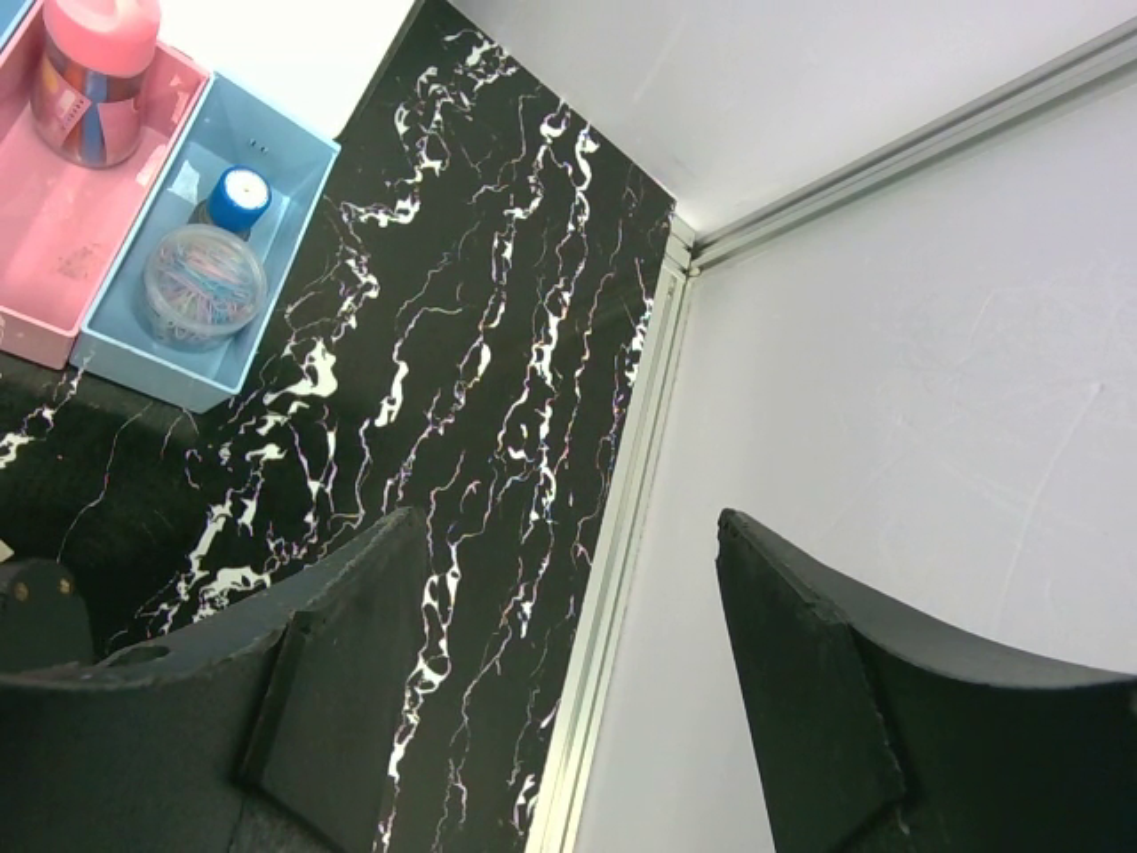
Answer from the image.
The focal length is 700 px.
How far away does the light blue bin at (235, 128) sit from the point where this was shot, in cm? Close to 41.0 centimetres.
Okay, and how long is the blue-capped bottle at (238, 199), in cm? Probably 3.7 centimetres.
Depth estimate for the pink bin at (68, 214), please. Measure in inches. Its depth is about 15.1 inches.
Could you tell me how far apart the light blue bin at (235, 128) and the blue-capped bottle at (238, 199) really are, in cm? Roughly 6.3 centimetres in a straight line.
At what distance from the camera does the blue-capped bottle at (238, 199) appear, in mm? Its depth is about 380 millimetres.
